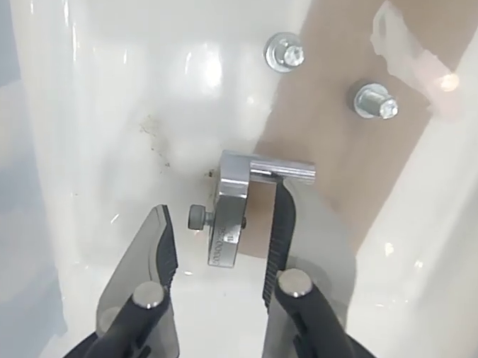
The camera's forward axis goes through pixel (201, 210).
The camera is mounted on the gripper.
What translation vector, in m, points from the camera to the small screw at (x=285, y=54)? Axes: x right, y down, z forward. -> (0.025, -0.053, 0.118)
